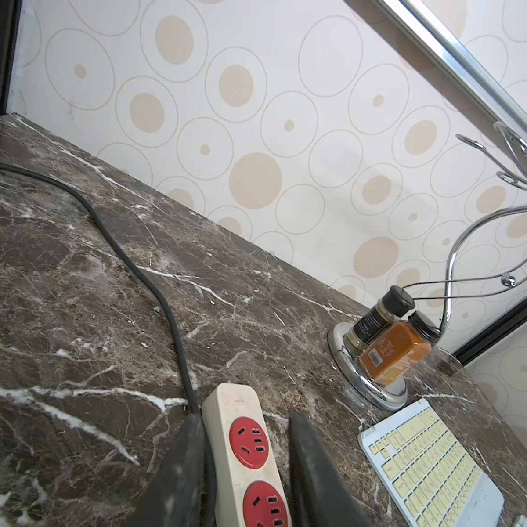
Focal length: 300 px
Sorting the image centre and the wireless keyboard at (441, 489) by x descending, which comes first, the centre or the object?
The object.
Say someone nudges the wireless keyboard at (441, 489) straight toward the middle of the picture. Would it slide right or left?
Left.
